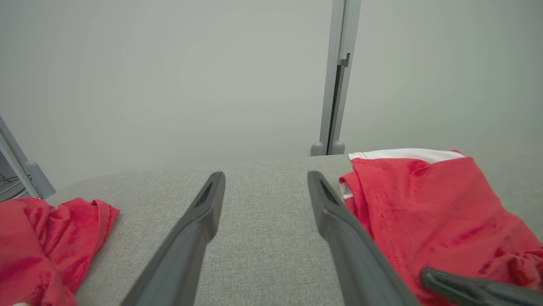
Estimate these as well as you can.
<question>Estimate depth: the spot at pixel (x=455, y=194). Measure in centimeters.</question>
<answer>Close to 17.4 centimeters.</answer>
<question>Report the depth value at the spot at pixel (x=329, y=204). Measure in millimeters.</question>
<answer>It's roughly 82 millimeters from the lens.</answer>
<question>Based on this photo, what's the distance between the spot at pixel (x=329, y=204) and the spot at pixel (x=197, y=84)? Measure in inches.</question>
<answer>Close to 23.1 inches.</answer>
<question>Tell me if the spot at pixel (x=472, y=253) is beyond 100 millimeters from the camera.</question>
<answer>yes</answer>
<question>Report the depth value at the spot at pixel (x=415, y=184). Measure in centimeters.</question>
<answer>19.0 centimeters or so.</answer>
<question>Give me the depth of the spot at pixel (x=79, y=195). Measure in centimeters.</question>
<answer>That's 30.4 centimeters.</answer>
